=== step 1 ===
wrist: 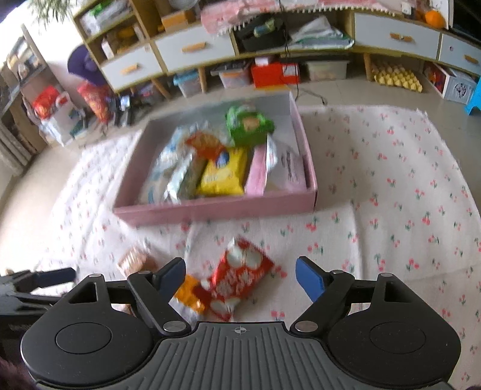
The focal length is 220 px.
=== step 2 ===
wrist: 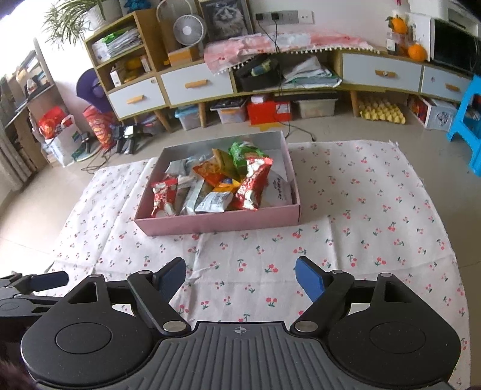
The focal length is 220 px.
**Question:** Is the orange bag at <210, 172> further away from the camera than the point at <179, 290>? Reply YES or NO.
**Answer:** YES.

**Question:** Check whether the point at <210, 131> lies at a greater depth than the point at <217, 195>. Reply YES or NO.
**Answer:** YES.

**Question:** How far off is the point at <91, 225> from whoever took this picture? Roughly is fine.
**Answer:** 407 millimeters.

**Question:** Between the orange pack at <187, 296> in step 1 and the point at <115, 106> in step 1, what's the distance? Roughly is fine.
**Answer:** 1336 millimeters.

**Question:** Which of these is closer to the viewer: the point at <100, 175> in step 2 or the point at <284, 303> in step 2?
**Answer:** The point at <284, 303> in step 2.

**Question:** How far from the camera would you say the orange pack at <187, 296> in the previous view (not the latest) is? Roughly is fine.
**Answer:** 216 millimeters.

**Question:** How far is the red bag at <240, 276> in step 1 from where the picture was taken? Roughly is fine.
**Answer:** 209 millimeters.

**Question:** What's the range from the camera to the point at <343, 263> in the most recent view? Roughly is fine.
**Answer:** 267 millimeters.

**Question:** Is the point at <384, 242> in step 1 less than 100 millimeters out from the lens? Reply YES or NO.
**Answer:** NO.

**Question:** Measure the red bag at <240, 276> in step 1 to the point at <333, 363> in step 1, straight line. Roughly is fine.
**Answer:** 172 millimeters.

